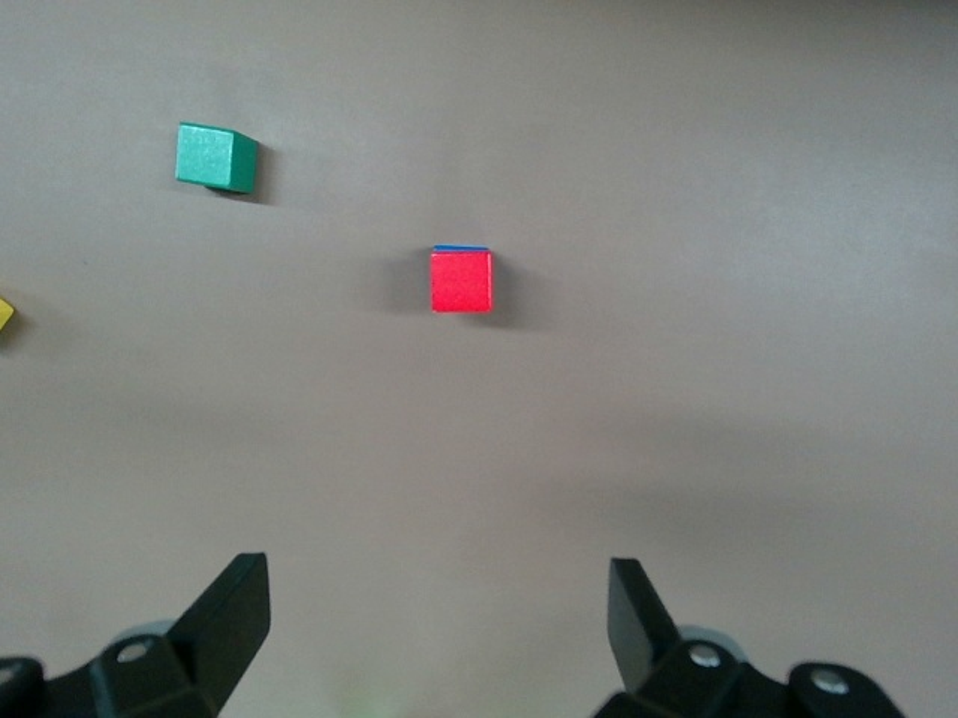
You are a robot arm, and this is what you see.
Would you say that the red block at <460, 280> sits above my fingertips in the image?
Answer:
Yes.
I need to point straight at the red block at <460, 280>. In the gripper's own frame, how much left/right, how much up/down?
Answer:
The in-plane displacement from the gripper axis to the red block at <460, 280> amounts to 0.2 in to the left and 3.5 in up.
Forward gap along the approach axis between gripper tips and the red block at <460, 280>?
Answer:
Moving straight along its axis, the tool tip reaches the level of the red block at <460, 280> after 12.6 in.
